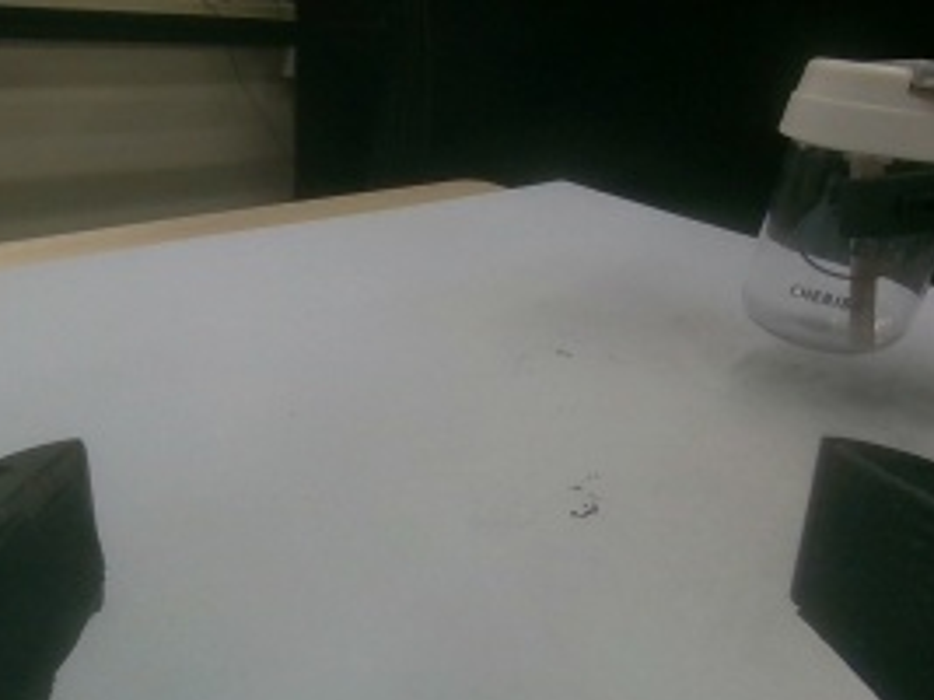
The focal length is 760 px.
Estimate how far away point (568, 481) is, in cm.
27.9
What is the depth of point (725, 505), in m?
0.274
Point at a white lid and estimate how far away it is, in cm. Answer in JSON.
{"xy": [928, 113], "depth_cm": 28.1}
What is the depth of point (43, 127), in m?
1.454
